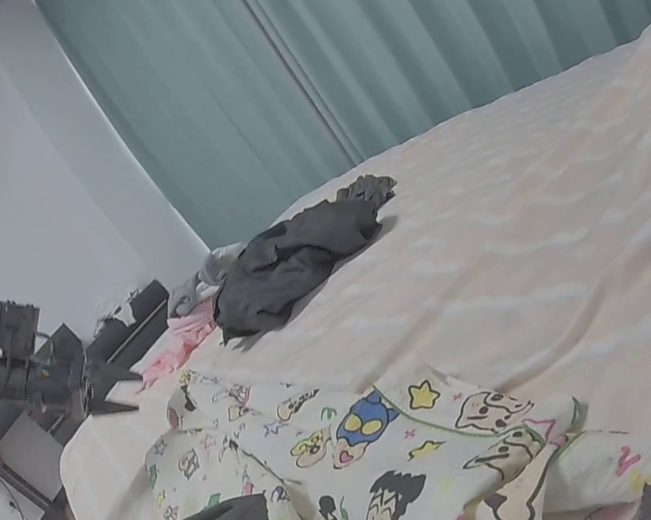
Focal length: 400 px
Checking: how far is the spot at <138, 128> from my camera right now, in feet? Roughly is fine. Just the number.
Answer:
9
Give me the range from the camera to the spot at <110, 262>. Give it in feet. Roughly is fine. Just the number.
Answer:
9
Which one is more distant from the lens: the spot at <169, 103> or the spot at <379, 315>?
Answer:
spot at <169, 103>
What's the depth of the spot at <148, 61> in this frame, in feet? Roughly is fine. Just the number.
Answer:
7
Give me the depth of the spot at <379, 260>. Give it in feet. Roughly is fine. Just the number.
Answer:
2
